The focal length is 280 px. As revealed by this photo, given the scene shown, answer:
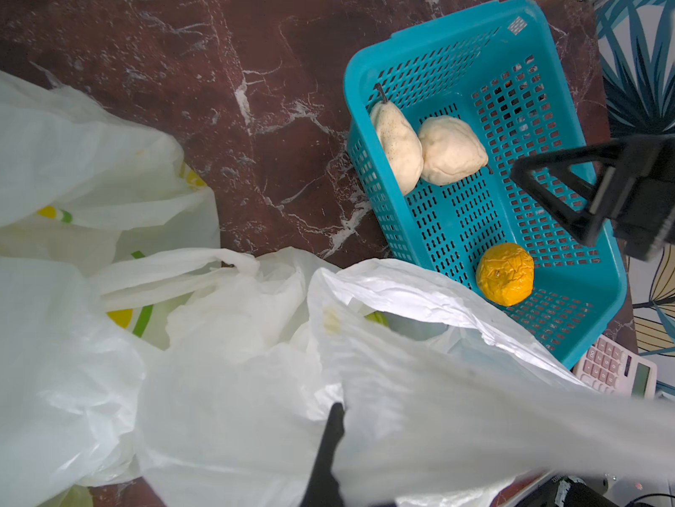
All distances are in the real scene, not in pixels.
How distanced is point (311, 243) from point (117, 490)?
0.879 feet

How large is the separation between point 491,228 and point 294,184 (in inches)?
11.36

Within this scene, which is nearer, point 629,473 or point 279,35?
point 629,473

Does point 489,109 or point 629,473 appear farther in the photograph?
point 489,109

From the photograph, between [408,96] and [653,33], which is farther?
[653,33]

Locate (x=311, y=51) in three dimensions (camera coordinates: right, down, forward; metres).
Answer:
(-0.029, -0.214, 0.322)

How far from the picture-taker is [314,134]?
0.32 meters

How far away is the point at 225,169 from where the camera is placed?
0.29 m

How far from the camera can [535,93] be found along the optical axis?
330mm

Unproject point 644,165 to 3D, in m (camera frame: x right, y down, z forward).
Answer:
(0.179, -0.048, 0.159)

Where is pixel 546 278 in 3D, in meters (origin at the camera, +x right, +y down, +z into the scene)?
(0.304, 0.034, 0.403)

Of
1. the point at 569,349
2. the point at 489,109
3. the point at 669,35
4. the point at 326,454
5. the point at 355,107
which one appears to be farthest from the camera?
the point at 669,35

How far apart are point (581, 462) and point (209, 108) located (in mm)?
345

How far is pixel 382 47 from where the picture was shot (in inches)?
9.17

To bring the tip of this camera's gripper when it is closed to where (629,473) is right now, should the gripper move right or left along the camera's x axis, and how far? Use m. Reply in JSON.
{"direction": "right", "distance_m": 0.078}

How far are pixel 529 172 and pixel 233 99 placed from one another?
0.931ft

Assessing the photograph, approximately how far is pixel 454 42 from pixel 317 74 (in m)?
0.15

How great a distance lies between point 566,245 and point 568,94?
0.17 metres

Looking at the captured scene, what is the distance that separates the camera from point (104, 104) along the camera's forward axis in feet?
0.85

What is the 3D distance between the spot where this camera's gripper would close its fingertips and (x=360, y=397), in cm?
2.4

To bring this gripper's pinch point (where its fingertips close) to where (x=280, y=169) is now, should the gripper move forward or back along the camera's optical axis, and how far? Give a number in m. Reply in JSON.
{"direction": "forward", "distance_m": 0.213}

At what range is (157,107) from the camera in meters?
0.27

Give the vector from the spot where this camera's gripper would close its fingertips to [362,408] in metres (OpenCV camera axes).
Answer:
(0.007, 0.008, 0.017)

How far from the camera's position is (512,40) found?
317mm

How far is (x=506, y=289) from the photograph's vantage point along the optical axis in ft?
1.13

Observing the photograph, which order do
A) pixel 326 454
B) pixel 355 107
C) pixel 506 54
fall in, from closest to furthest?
1. pixel 326 454
2. pixel 355 107
3. pixel 506 54

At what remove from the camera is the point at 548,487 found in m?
0.43
